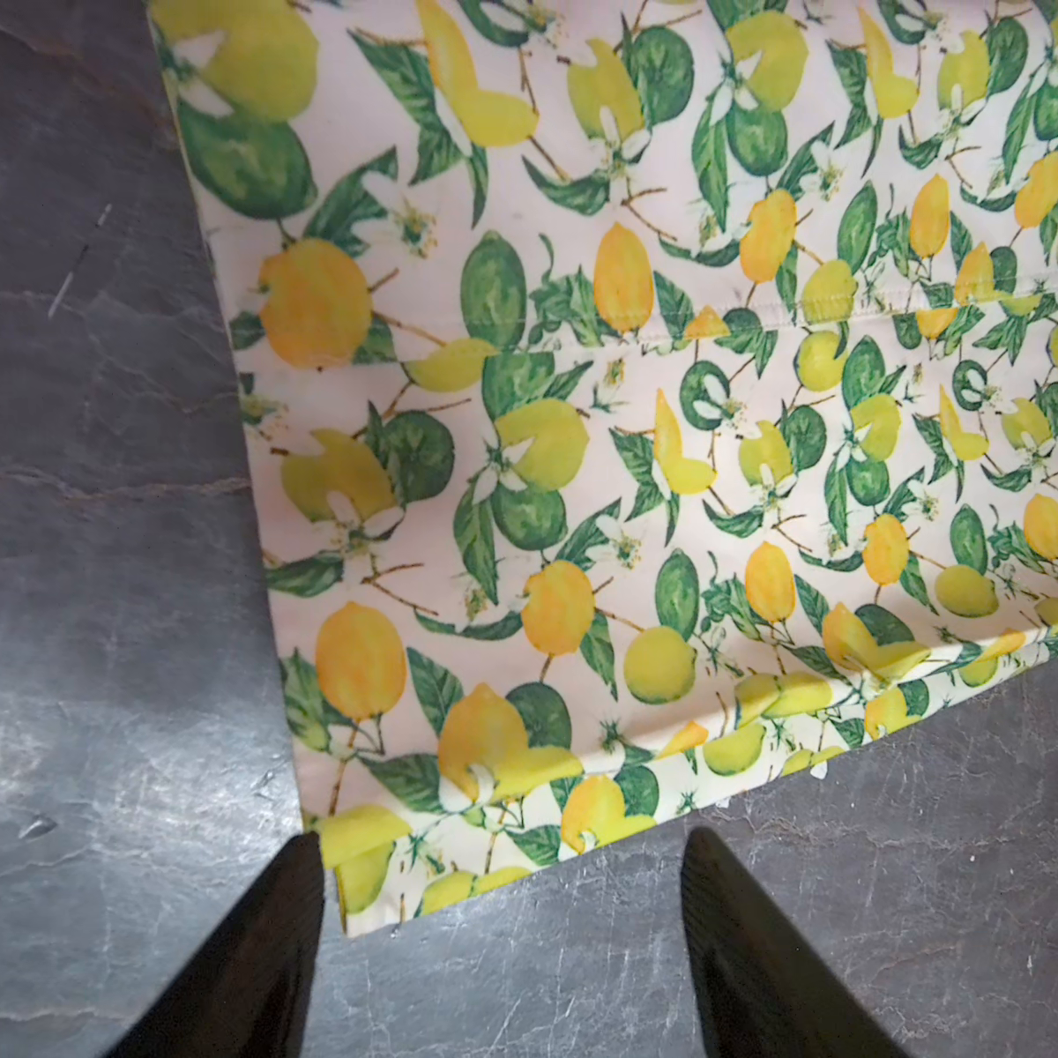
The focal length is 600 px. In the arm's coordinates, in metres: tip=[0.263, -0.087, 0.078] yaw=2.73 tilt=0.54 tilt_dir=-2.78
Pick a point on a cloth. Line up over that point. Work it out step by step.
Cloth: pixel (716, 431)
Going straight down, the gripper lands at: (416, 742)
Error right in the picture: about 0.094 m
Error up in the picture: about 0.068 m
Picture right, in the arm's axes = (cos(yaw), sin(yaw)) = (cos(2.73), sin(2.73)) = (-0.916, 0.400)
Picture up, in the arm's axes = (-sin(yaw), cos(yaw)) = (-0.400, -0.916)
Move = error right * picture right + error up * picture up = 0.094 * (-0.916, 0.400) + 0.068 * (-0.400, -0.916) = (-0.113, -0.025) m
Goal = tip + move = (0.263, -0.087) + (-0.113, -0.025) = (0.150, -0.112) m
Distance to move = sqrt((-0.113)^2 + (-0.025)^2) = 0.116 m
Lined up to begin with (within 0.02 m)? 0.116 >= 0.02, so no
